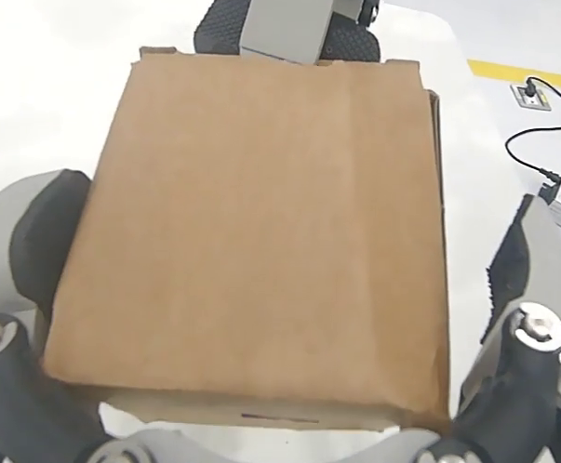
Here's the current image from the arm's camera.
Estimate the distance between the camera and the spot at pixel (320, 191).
103 millimetres

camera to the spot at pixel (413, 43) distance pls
483 millimetres

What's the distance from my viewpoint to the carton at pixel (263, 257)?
97 millimetres

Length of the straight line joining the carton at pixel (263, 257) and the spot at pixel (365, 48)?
80 millimetres

